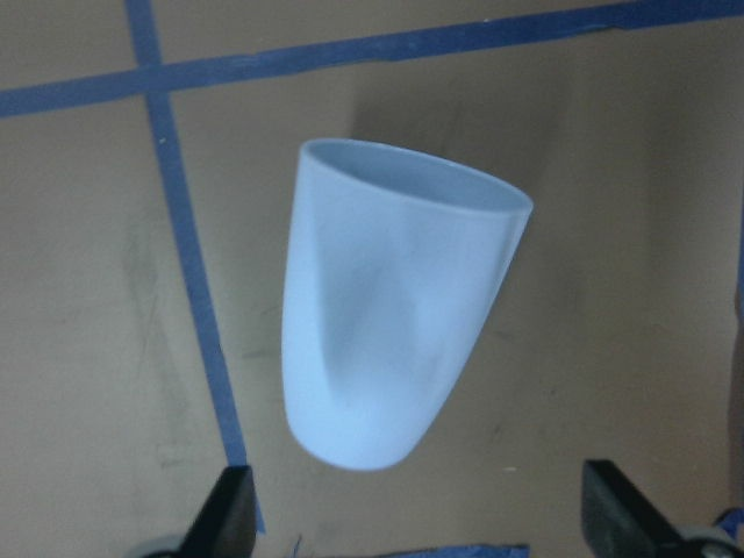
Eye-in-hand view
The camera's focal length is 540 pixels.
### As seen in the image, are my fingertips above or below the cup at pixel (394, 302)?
Below

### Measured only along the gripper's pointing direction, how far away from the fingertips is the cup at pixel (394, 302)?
2.8 cm

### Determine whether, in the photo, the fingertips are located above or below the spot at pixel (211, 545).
Above

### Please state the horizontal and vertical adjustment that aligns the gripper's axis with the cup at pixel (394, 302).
Left 0.5 cm, up 4.8 cm

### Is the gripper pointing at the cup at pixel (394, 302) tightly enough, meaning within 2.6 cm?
Nope

